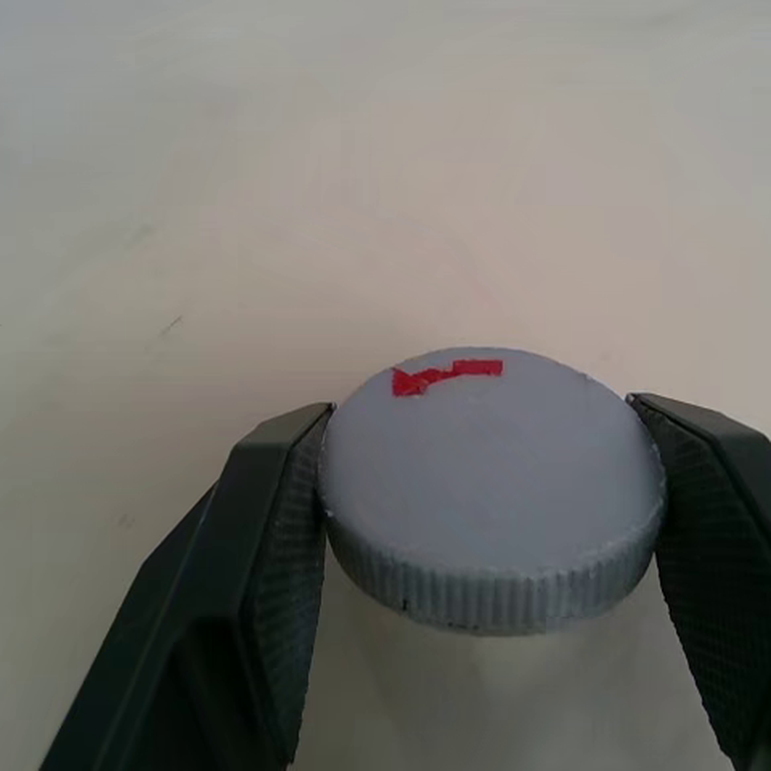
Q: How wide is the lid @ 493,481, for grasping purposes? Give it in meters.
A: The estimated width of the lid @ 493,481 is 0.044 m.
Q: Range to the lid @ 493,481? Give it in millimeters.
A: The lid @ 493,481 appears at a camera distance of 79 mm.
